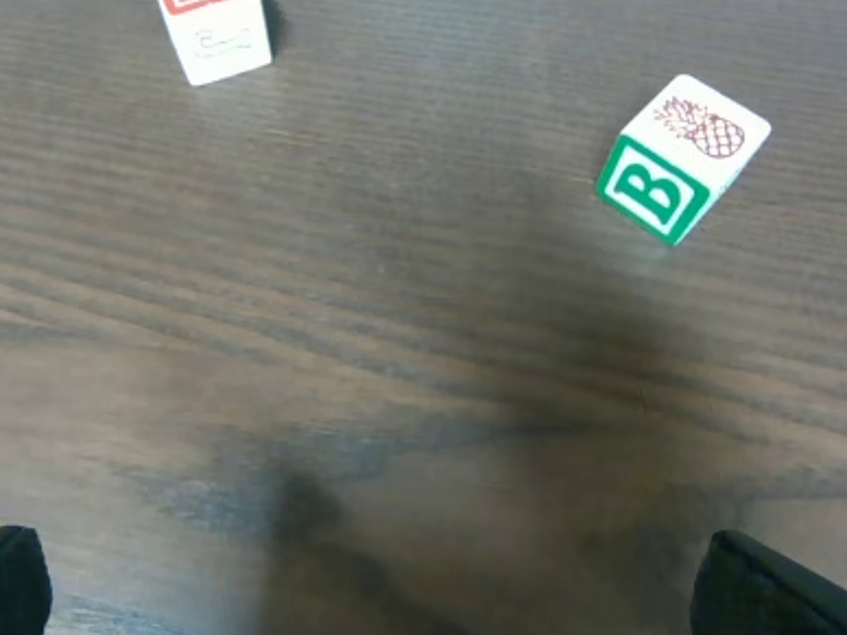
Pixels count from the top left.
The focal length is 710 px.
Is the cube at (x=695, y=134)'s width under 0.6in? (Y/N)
N.
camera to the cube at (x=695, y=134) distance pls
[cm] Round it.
19cm.
